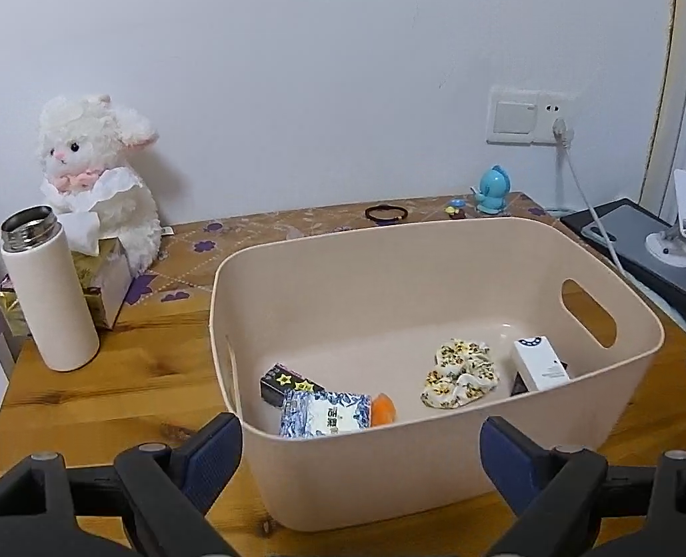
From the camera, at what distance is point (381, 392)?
405mm

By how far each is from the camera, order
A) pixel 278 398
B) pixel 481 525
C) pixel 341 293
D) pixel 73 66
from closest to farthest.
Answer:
1. pixel 481 525
2. pixel 278 398
3. pixel 341 293
4. pixel 73 66

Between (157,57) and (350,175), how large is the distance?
1.059ft

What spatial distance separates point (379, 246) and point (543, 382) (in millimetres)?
172

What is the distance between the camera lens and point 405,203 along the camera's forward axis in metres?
0.741

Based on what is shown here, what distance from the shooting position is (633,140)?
807 millimetres

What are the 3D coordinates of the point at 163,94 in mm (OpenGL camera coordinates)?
(-236, 241, -591)

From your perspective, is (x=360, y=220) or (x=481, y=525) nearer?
(x=481, y=525)

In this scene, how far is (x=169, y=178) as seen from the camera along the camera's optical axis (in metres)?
0.653

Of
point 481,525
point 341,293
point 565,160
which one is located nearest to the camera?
point 481,525

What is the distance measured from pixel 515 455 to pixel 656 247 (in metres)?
0.765

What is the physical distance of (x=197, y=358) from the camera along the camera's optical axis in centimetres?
44.8

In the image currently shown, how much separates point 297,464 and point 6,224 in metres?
0.332

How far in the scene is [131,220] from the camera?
0.557 metres

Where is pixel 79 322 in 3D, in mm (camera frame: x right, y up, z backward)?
(-249, -39, -422)

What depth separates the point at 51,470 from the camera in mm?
81

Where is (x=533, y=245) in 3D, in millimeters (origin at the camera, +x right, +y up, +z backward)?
(172, 31, -428)

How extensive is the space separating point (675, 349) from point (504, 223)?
0.246 meters

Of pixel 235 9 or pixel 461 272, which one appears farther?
pixel 235 9

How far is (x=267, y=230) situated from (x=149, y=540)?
610 millimetres

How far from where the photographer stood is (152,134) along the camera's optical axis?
0.535 metres

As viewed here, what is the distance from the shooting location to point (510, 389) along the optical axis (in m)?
0.402

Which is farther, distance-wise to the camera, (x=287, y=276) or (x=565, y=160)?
(x=565, y=160)
